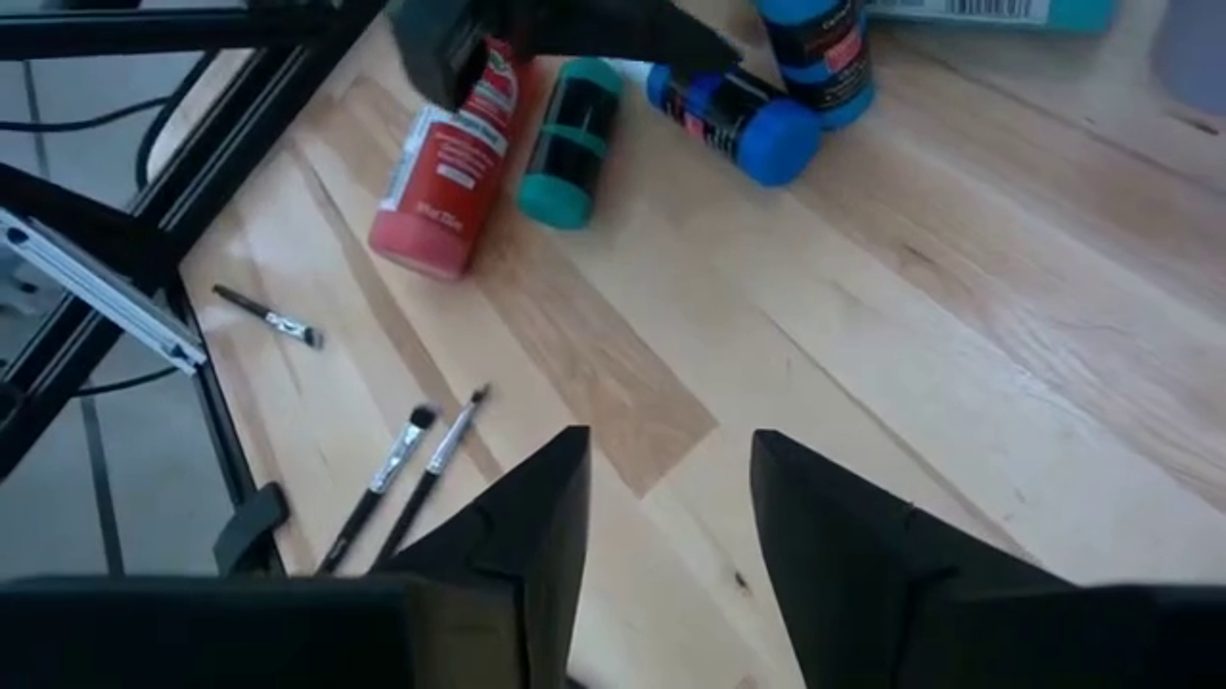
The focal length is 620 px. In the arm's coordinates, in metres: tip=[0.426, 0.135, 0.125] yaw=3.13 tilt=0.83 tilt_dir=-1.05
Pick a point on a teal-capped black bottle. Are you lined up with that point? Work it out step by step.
Teal-capped black bottle: at (571, 140)
Spot straight below the gripper: (828, 508)
Offset right in the picture ~ -0.091 m
Offset up in the picture ~ 0.166 m
Picture right, in the arm's axes = (cos(yaw), sin(yaw)) = (cos(3.13), sin(3.13)) = (-1.000, 0.012)
Picture up, in the arm's axes = (-sin(yaw), cos(yaw)) = (-0.012, -1.000)
Move = offset right * picture right + offset up * picture up = -0.091 * (-1.000, 0.012) + 0.166 * (-0.012, -1.000) = (0.089, -0.167) m
Goal = tip + move = (0.426, 0.135) + (0.089, -0.167) = (0.515, -0.032) m
Distance to move = sqrt(0.089**2 + (-0.167)**2) = 0.189 m
Lined up (within 0.02 m)? 0.189 >= 0.02, so no
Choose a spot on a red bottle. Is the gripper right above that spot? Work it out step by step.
Red bottle: at (451, 163)
Spot straight below the gripper: (828, 508)
Offset right in the picture ~ -0.153 m
Offset up in the picture ~ 0.166 m
Picture right, in the arm's axes = (cos(yaw), sin(yaw)) = (cos(3.13), sin(3.13)) = (-1.000, 0.012)
Picture up, in the arm's axes = (-sin(yaw), cos(yaw)) = (-0.012, -1.000)
Move = offset right * picture right + offset up * picture up = -0.153 * (-1.000, 0.012) + 0.166 * (-0.012, -1.000) = (0.151, -0.168) m
Goal = tip + move = (0.426, 0.135) + (0.151, -0.168) = (0.577, -0.033) m
Distance to move = sqrt(0.151**2 + (-0.168)**2) = 0.226 m
Lined up (within 0.02 m)? 0.226 >= 0.02, so no
